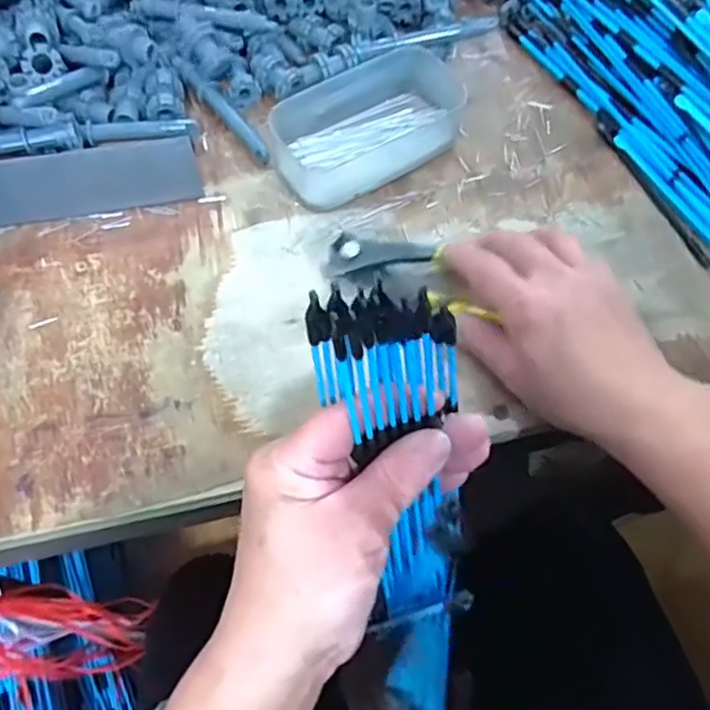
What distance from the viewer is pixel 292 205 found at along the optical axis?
408mm

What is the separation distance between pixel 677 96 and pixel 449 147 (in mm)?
140

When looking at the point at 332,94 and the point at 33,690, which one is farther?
the point at 33,690

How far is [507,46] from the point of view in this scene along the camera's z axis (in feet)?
1.583

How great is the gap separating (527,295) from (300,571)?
0.167 m

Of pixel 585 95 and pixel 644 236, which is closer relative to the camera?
pixel 644 236

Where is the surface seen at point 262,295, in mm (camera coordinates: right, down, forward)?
(-53, -34, 380)

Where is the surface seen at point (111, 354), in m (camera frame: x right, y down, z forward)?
(-0.133, 0.000, 0.363)

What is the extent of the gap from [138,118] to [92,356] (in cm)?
16.5

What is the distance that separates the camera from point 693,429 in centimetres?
29.0

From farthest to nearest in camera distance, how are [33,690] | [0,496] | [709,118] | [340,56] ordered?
[33,690] → [340,56] → [709,118] → [0,496]

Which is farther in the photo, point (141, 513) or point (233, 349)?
point (233, 349)

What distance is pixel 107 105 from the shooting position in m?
0.422

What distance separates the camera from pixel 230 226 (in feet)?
1.319

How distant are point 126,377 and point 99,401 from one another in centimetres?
1.9

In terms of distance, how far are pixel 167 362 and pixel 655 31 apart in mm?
357

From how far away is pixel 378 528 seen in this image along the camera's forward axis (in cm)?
24.3

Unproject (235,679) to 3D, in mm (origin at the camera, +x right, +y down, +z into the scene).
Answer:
(-42, 114, 233)

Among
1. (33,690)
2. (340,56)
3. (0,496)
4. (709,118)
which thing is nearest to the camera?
(0,496)

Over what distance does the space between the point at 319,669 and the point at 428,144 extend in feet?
1.017

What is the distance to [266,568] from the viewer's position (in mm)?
235

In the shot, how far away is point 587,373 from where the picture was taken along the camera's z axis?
1.002 feet

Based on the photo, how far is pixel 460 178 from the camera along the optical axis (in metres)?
0.425
